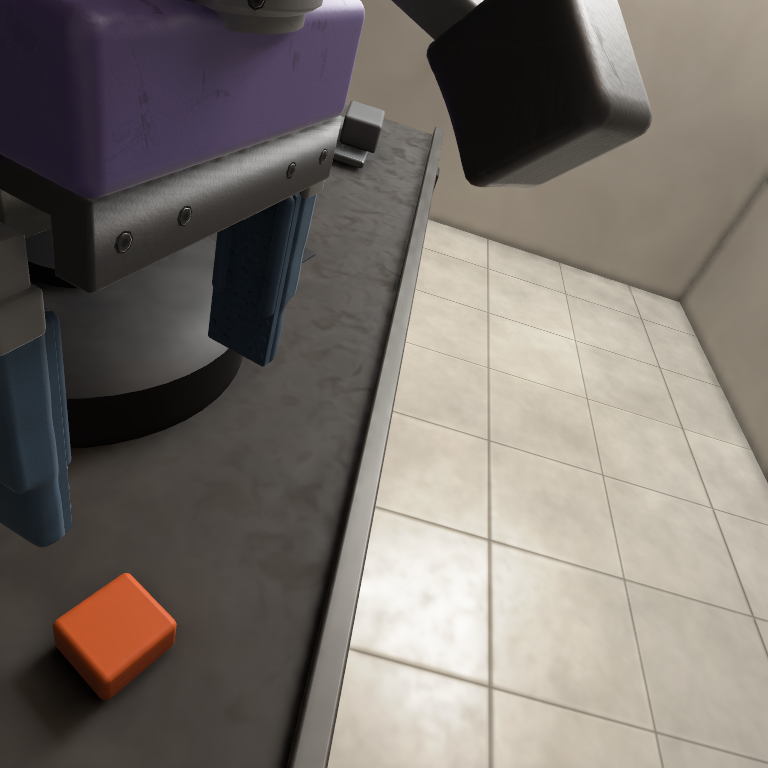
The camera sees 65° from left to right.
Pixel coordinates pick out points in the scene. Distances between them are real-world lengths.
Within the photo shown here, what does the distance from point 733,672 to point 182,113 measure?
1.417 meters

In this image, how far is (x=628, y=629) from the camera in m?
1.179

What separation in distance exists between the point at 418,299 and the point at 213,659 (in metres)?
1.611

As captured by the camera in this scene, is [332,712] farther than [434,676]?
No

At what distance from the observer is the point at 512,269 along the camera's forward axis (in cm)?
223.3

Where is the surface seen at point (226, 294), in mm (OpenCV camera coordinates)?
(-60, -34, 232)

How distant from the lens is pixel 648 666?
1.130 metres

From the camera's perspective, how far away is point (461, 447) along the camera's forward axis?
4.710 feet

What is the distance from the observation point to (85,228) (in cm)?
10.8

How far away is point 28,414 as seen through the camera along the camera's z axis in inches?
5.15

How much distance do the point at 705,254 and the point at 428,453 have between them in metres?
1.584

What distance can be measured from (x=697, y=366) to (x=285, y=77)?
2.218 m

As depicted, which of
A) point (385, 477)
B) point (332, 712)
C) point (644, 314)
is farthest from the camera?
point (644, 314)

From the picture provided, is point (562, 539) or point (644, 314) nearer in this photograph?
point (562, 539)

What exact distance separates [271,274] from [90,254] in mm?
105

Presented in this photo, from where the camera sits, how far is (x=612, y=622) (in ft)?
3.875

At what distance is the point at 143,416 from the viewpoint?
436mm

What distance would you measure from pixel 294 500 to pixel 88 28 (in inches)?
15.06

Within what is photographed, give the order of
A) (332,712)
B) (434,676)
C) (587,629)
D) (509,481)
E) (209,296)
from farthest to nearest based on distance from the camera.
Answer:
(509,481) → (587,629) → (434,676) → (209,296) → (332,712)

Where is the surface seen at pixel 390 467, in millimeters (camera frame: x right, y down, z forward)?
(14, 183, 1324)

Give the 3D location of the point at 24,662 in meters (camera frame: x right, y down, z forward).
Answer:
(-0.190, 0.147, 0.319)

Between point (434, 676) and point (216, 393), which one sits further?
point (434, 676)

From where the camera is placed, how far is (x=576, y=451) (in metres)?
1.544
